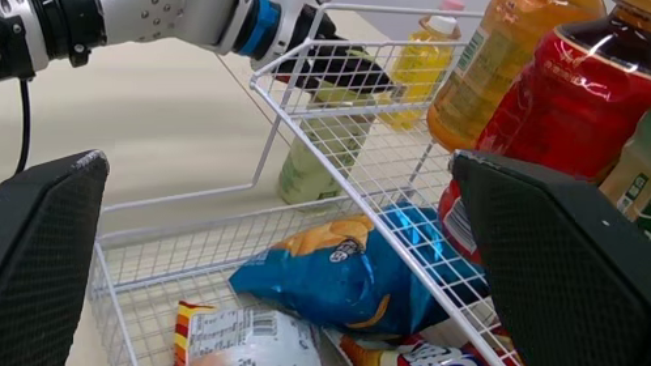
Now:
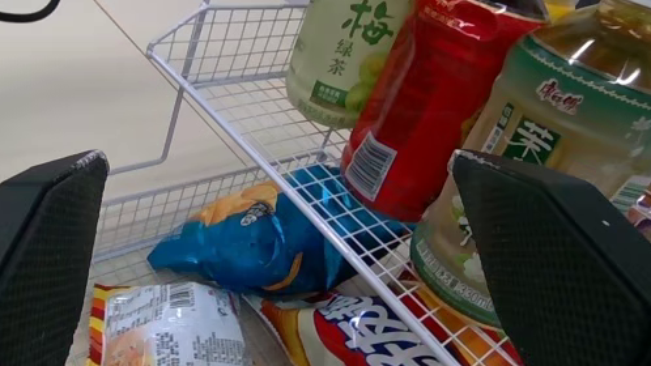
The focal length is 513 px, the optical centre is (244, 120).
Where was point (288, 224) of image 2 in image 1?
[377, 264]
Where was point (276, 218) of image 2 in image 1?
[366, 257]
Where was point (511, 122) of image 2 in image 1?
[644, 194]
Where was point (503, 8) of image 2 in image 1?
[634, 67]
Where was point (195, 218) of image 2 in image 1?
[280, 247]
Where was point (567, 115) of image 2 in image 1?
out of view
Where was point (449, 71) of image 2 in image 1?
[568, 129]
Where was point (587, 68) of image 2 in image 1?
out of view
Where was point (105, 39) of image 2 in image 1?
[196, 57]
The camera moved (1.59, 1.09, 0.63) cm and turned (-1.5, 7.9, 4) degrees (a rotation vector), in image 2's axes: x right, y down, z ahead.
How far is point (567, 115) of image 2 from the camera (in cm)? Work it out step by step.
In image 1: out of view, so can't triangulate
Depth ≈ 16.8 cm
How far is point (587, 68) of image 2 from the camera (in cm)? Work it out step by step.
In image 1: out of view, so can't triangulate
Depth ≈ 16.3 cm
